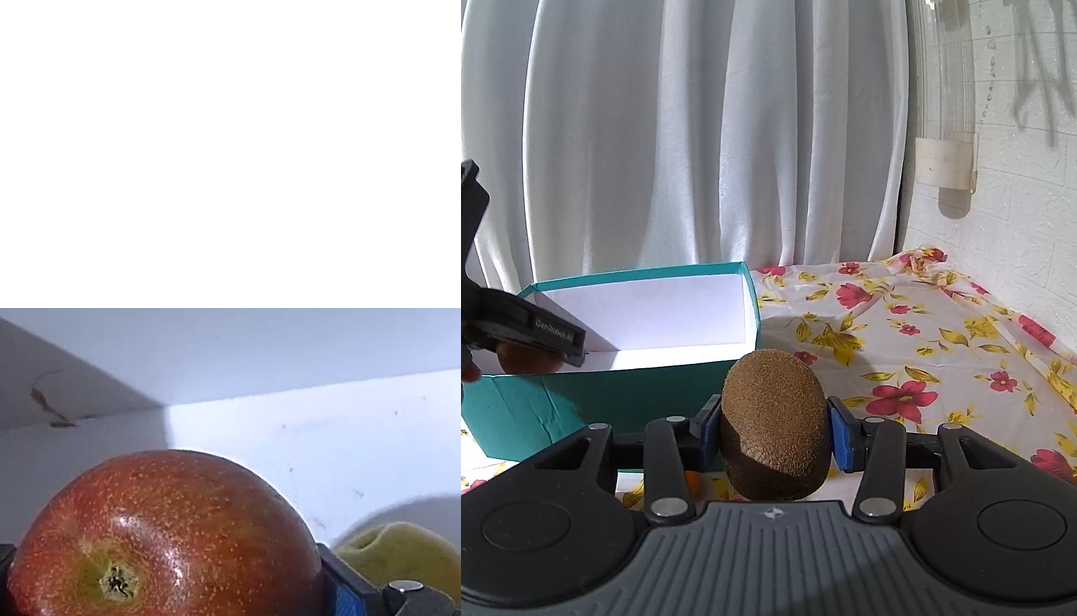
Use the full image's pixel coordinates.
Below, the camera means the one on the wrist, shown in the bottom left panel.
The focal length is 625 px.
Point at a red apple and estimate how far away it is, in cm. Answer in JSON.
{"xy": [161, 581], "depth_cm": 10.3}
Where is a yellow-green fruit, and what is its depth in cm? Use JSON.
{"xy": [407, 564], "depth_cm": 17.9}
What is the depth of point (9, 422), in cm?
30.5
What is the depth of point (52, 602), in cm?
10.7
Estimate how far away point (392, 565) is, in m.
0.18
